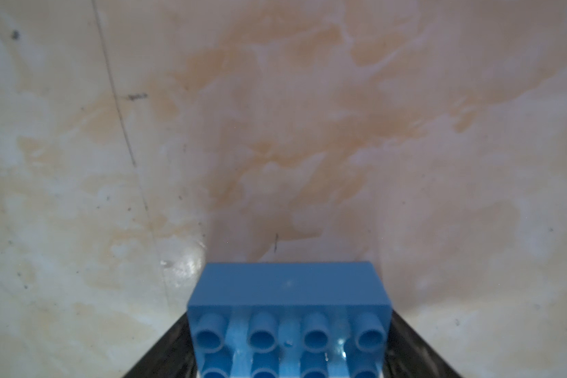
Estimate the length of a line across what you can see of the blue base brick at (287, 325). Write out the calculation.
Physical size ≈ 6.4 cm
Edge pixels: (190, 326), (389, 324)
Size in the image = √((389 - 190)² + (326 - 324)²) = 199 px
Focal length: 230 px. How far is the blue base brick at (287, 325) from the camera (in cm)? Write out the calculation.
Distance from the camera = focal length × physical size / size in the image = 230 × 6.4 / 199 = 7.4 cm
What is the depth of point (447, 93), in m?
0.070
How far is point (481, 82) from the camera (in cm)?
6.9
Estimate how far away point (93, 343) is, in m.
0.104
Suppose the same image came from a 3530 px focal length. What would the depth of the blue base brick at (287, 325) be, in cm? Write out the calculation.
Distance from the camera = focal length × physical size / size in the image = 3530 × 6.4 / 199 = 113.5 cm
